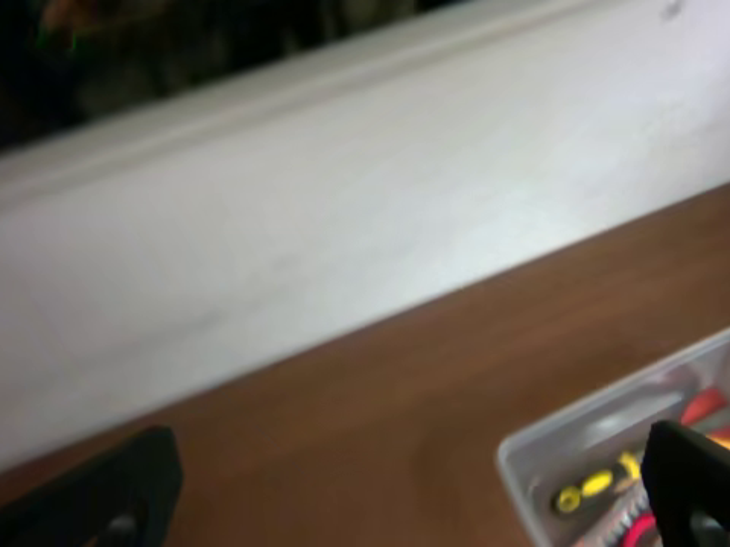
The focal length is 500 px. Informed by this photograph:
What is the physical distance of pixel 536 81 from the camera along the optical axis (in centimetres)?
54.7

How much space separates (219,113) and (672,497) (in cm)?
49.6

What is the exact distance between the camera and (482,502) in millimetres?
545

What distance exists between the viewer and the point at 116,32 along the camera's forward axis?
465 mm

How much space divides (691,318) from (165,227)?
67.0 centimetres

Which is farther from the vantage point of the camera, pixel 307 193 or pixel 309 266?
pixel 309 266

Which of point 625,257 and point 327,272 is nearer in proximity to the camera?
point 327,272

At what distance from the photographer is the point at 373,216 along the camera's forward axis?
624mm

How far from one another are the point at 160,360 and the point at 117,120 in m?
0.327

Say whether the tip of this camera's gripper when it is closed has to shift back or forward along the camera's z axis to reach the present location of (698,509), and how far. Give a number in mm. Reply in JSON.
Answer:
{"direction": "back", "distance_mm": 21}

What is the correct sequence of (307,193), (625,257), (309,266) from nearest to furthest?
(307,193) → (309,266) → (625,257)

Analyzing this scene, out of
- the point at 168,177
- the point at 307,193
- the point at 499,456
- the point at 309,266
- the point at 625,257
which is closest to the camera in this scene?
the point at 499,456

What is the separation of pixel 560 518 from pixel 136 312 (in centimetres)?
54.4

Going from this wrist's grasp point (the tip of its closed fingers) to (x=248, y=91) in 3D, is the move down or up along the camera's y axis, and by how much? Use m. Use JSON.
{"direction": "up", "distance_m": 0.212}

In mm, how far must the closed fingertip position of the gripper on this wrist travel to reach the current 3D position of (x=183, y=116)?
480

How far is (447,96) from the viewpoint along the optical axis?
1.754 feet

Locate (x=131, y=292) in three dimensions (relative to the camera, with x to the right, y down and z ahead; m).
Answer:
(-0.272, 0.022, 0.607)

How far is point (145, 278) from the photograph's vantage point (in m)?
0.599

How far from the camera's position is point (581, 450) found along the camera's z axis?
1.787 feet

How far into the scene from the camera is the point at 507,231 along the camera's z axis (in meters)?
0.705

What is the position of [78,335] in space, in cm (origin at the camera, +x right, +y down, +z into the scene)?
(-34.3, 7.4, 62.8)

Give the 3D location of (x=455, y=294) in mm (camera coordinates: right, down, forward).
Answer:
(142, 32, 760)

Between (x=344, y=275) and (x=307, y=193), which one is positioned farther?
(x=344, y=275)

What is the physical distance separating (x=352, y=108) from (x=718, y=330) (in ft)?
1.788

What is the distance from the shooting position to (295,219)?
59.6 cm

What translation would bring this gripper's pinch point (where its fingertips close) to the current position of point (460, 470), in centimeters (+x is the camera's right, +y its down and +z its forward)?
(10.4, 20.0, 48.1)

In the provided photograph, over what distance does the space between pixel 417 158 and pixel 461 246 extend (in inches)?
6.82
